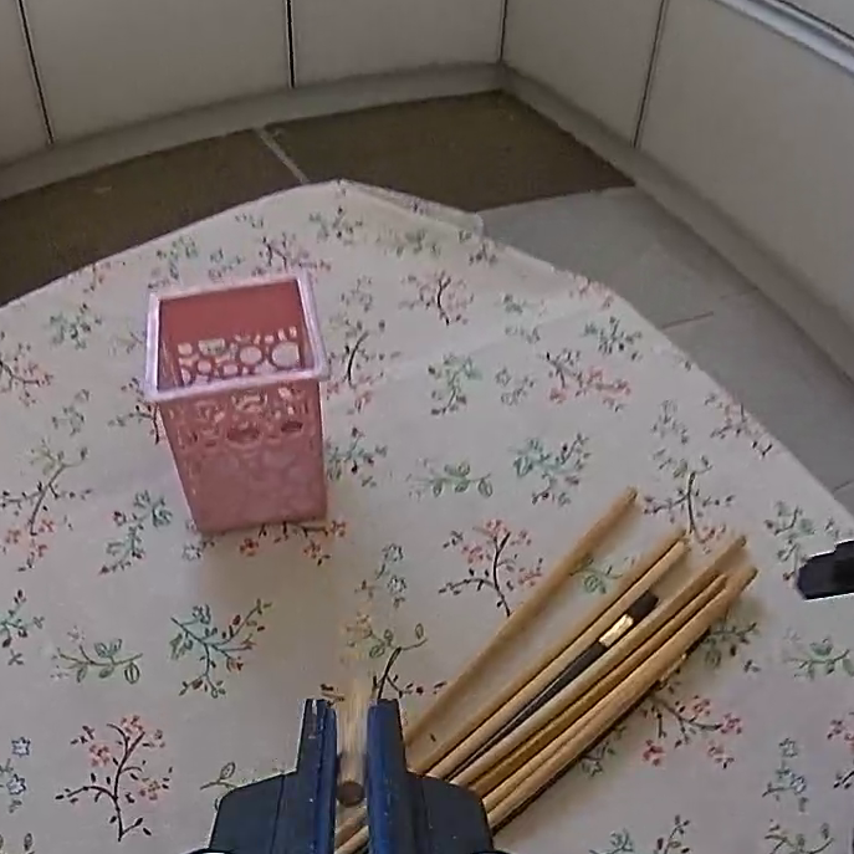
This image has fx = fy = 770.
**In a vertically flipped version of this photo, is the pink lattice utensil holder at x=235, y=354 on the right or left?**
left

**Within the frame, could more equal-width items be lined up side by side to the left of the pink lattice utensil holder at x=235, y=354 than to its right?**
no

